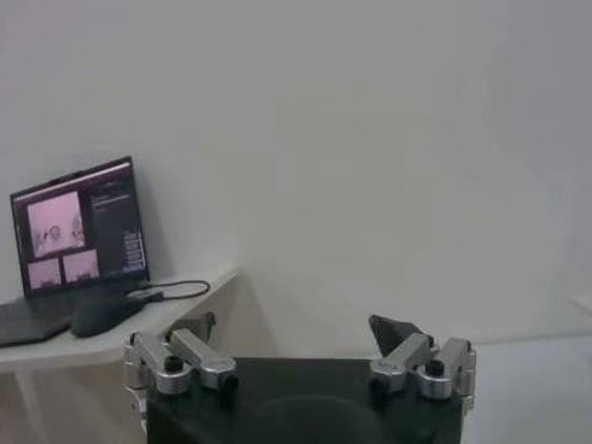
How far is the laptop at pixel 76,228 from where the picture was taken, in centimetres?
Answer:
83.3
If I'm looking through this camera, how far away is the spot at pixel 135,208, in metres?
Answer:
0.787
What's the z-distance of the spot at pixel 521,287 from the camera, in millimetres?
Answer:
636
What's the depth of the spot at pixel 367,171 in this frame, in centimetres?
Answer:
68.1
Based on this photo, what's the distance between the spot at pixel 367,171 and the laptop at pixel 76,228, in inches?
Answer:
24.5
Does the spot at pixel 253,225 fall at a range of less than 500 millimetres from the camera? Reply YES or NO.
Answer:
NO
